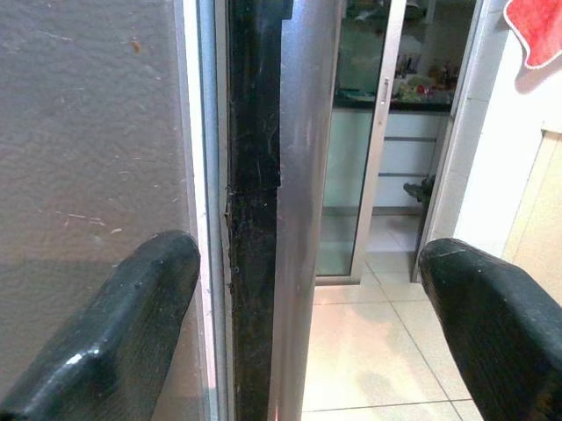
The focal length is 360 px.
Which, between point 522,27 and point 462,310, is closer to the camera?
point 462,310

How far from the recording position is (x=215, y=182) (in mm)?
107

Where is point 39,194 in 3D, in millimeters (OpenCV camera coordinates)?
(-70, -5, 100)

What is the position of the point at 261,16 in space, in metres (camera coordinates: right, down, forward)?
(-0.006, -0.048, 0.087)

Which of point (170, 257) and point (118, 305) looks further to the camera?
point (170, 257)

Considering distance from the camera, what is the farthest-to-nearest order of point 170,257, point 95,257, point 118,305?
point 95,257 → point 170,257 → point 118,305

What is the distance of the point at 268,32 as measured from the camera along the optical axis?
88 millimetres

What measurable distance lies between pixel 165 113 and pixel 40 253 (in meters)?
0.060

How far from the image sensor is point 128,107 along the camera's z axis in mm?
92

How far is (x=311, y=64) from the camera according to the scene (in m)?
0.094

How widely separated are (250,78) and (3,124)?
0.066 meters

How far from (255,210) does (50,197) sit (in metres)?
0.059

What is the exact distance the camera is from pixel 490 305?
7.0 centimetres

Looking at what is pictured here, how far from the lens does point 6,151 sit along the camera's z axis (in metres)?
0.095

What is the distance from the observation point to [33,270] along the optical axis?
0.365 feet

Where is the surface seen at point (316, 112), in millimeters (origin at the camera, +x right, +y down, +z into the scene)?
(9, -28, 100)

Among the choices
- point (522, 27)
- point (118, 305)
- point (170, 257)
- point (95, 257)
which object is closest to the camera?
point (118, 305)

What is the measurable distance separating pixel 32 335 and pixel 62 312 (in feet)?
0.049

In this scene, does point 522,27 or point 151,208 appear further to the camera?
point 522,27

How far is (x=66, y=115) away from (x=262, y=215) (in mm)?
59

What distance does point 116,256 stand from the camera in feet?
0.359

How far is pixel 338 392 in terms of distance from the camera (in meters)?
1.052
